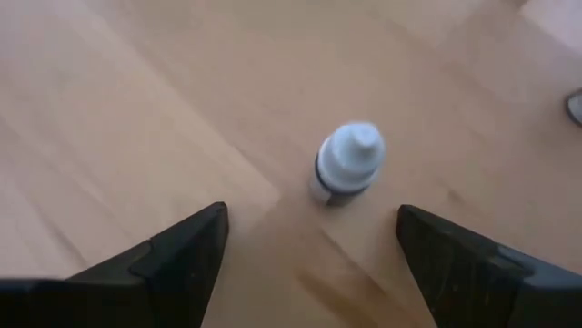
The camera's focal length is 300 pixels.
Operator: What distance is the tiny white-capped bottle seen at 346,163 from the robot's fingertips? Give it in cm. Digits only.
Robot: 3.4
